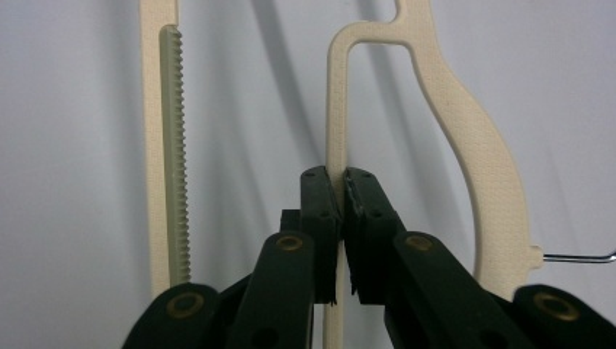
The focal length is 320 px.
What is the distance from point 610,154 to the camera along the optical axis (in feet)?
0.69

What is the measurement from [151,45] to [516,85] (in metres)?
0.20

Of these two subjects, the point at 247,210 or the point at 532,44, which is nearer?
the point at 247,210

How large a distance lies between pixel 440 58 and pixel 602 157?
0.20 m

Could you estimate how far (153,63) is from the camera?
8.3 centimetres

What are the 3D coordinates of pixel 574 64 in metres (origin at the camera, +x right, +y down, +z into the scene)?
(0.176, -0.072, 0.206)

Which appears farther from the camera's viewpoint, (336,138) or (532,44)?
(532,44)

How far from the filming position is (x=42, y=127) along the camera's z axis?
128mm

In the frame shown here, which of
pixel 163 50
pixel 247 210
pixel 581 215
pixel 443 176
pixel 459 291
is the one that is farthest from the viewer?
pixel 581 215

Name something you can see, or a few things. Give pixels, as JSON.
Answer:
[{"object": "hanger", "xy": [472, 146]}]

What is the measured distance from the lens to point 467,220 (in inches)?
6.92

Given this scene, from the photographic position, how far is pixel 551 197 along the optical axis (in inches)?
7.60

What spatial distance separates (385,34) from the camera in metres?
0.08

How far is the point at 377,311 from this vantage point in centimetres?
15.7

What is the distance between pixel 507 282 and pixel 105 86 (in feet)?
0.54

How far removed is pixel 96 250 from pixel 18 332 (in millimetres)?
39

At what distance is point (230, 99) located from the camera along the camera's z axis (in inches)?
5.82

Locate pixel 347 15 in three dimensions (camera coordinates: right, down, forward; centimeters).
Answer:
(2.1, -8.4, 16.7)
